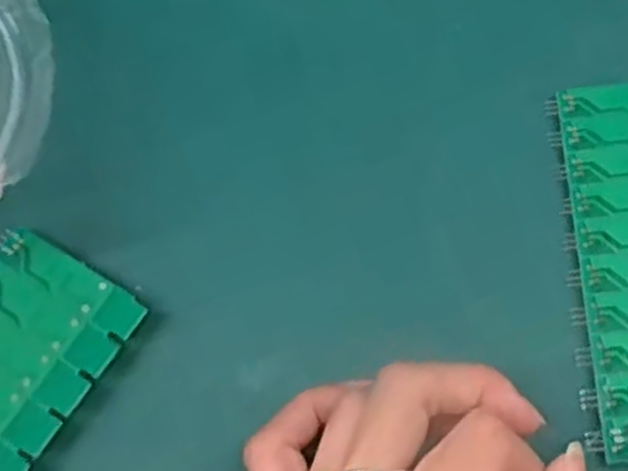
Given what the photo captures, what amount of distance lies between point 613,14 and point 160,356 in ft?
0.73

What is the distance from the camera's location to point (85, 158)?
1.027 ft

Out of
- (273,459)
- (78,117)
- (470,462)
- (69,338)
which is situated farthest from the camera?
(78,117)

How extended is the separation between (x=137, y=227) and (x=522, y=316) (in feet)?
0.47

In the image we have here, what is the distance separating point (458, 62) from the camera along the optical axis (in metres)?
0.30

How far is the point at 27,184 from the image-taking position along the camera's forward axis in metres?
0.31

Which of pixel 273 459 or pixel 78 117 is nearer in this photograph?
pixel 273 459

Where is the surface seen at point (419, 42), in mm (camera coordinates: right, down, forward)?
(43, -80, 308)

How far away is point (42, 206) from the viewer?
0.31m

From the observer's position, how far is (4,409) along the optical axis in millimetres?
281

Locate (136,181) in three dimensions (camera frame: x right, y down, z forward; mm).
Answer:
(-65, -22, 308)

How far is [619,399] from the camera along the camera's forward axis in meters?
0.26

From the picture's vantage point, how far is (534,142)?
0.949ft

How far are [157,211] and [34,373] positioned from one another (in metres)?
0.07

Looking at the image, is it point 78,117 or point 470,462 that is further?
point 78,117

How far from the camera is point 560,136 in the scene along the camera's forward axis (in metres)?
0.29

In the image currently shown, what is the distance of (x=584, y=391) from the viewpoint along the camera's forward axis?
0.26m

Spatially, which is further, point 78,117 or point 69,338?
point 78,117

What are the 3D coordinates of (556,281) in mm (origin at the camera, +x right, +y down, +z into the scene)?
(88, 17, 273)

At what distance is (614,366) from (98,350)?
0.17 m

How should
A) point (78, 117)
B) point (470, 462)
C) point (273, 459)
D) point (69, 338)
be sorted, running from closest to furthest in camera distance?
point (470, 462) → point (273, 459) → point (69, 338) → point (78, 117)
